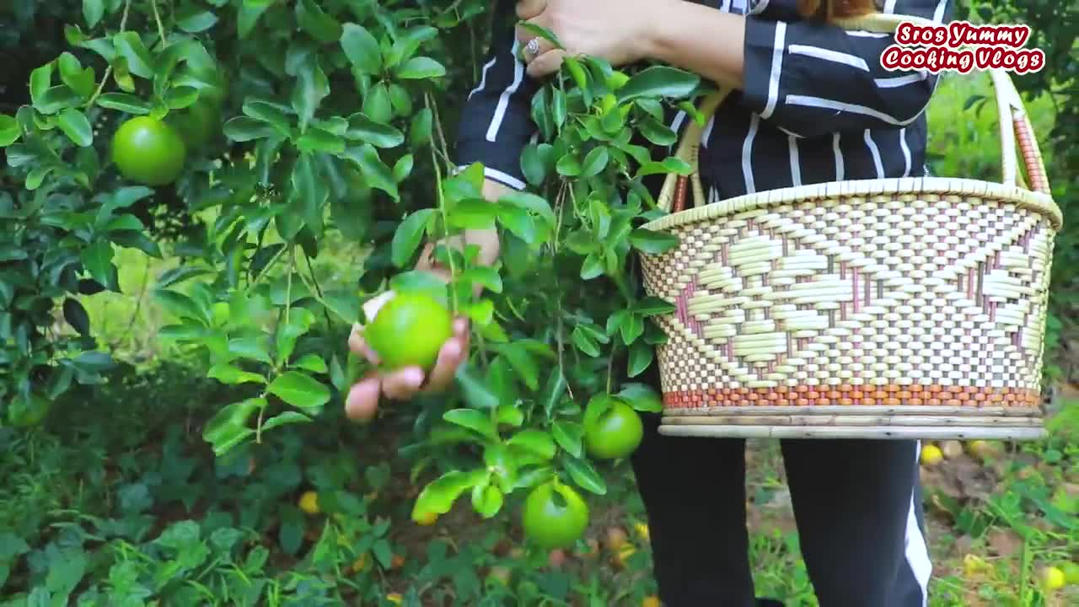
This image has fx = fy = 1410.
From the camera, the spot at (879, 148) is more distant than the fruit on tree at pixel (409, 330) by 0.33 m.
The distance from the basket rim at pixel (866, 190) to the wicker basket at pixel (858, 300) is 0.10 m.
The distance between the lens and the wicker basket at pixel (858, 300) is 1.26 m.
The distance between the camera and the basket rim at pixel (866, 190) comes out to 1.24 m.
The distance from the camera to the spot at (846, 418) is 1.25 m.
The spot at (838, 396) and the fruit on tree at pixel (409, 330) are 0.40 m apart.
